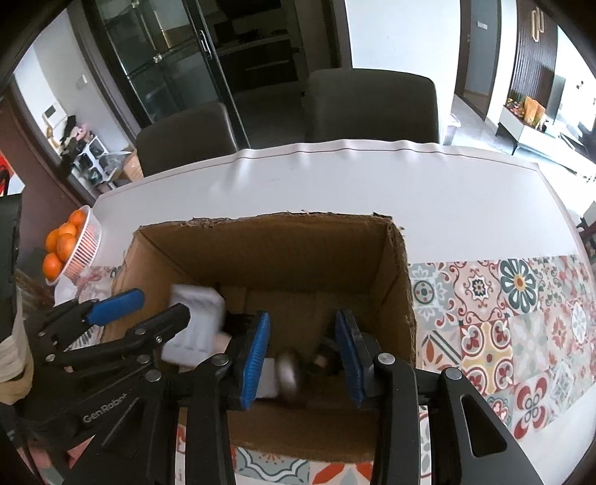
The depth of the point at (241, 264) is 0.224 m.
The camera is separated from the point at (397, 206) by 0.337 m.
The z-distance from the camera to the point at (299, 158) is 0.434 m.
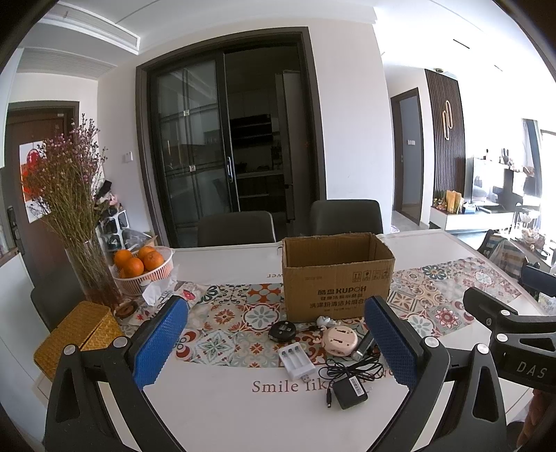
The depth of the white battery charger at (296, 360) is 0.357 m.
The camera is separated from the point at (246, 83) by 2.725 m.
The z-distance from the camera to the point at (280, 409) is 0.266 m.
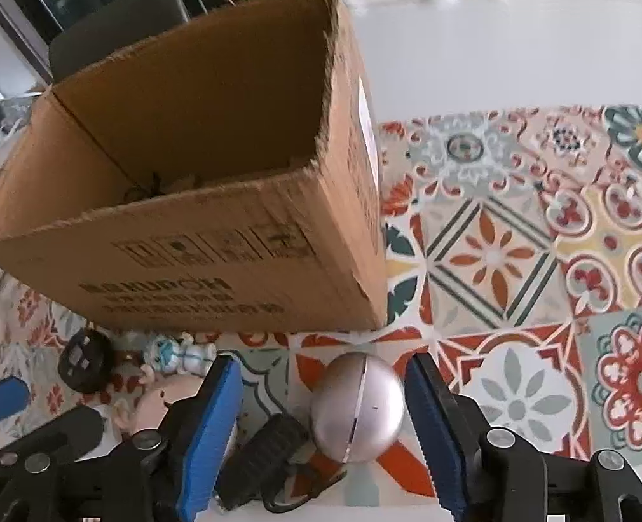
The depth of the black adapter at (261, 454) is 0.194 m.
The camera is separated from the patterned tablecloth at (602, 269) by 0.213 m.
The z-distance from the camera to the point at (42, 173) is 0.234 m.
